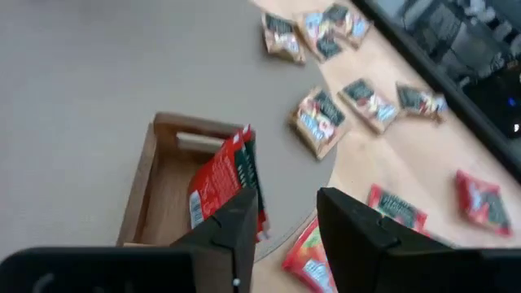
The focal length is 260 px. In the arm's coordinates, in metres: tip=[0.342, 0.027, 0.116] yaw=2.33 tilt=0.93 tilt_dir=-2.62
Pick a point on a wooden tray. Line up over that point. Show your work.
Wooden tray: pixel (183, 139)
Going straight down, the gripper lands at: (230, 244)
Error right in the picture ≈ -0.047 m
Error up in the picture ≈ 0.062 m
Picture right, in the arm's axes = (cos(yaw), sin(yaw)) = (cos(2.33), sin(2.33)) = (-0.688, 0.725)
Picture up, in the arm's axes = (-sin(yaw), cos(yaw)) = (-0.725, -0.688)
Move = error right × picture right + error up × picture up = -0.047 × (-0.688, 0.725) + 0.062 × (-0.725, -0.688) = (-0.013, -0.077) m
New position = tip + move = (0.342, 0.027) + (-0.013, -0.077) = (0.329, -0.050) m
Distance to move = √((-0.013)² + (-0.077)²) = 0.078 m
Lined up already (within 0.02 m)? 0.078 ≥ 0.02, so no
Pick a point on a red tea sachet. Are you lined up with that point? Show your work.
Red tea sachet: pixel (384, 202)
Going straight down, the gripper lands at: (230, 244)
Error right in the picture ≈ 0.159 m
Error up in the picture ≈ 0.050 m
Picture right, in the arm's axes = (cos(yaw), sin(yaw)) = (cos(2.33), sin(2.33)) = (-0.688, 0.725)
Picture up, in the arm's axes = (-sin(yaw), cos(yaw)) = (-0.725, -0.688)
Move = error right × picture right + error up × picture up = 0.159 × (-0.688, 0.725) + 0.050 × (-0.725, -0.688) = (-0.146, 0.081) m
New position = tip + move = (0.342, 0.027) + (-0.146, 0.081) = (0.196, 0.108) m
Distance to move = √((-0.146)² + 0.081²) = 0.167 m
Lined up (within 0.02 m)? 0.167 ≥ 0.02, so no
